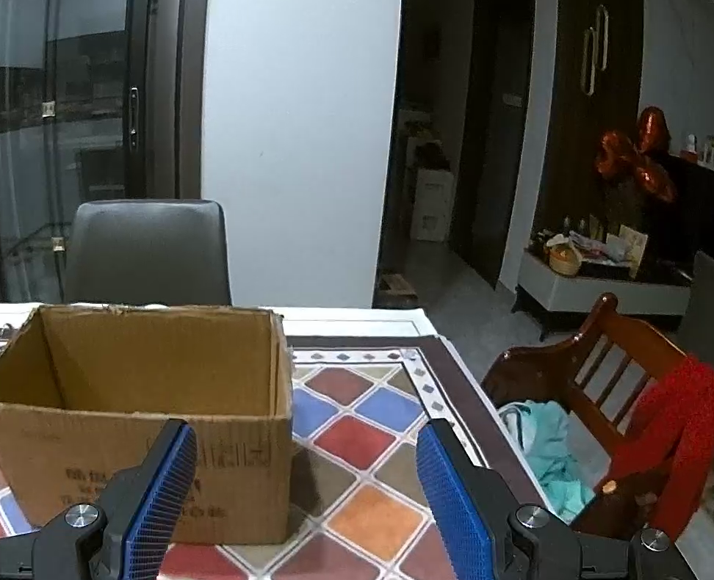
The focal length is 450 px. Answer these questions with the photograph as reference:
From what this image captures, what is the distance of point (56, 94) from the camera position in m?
1.209

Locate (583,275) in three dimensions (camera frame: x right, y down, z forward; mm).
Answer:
(1195, -81, 2176)

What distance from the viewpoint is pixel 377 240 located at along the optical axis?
1.527m

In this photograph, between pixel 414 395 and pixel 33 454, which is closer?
pixel 33 454

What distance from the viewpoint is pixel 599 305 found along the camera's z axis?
767 mm

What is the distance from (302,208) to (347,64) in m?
0.485

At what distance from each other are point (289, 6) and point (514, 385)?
1.192 m

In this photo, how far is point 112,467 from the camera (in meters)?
0.260

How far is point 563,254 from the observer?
7.058 feet

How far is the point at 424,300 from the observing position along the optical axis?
2.608 m

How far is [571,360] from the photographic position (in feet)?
2.591

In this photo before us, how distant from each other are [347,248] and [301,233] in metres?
0.163

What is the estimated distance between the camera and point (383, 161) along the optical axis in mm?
1421

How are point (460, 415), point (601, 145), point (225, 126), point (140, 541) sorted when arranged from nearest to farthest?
point (140, 541) < point (460, 415) < point (225, 126) < point (601, 145)

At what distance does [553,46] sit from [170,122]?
2.029 meters

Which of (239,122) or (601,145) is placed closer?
(239,122)

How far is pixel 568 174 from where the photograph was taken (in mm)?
2321

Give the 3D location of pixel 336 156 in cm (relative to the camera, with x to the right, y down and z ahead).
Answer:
(-6.0, -42.2, 138.6)

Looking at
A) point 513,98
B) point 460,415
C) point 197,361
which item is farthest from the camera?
point 513,98

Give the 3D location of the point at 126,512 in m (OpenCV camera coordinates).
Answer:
(-0.041, 0.041, 0.068)

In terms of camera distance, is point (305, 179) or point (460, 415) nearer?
point (460, 415)

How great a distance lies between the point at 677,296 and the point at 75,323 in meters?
3.009

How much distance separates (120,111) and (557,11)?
222.4cm
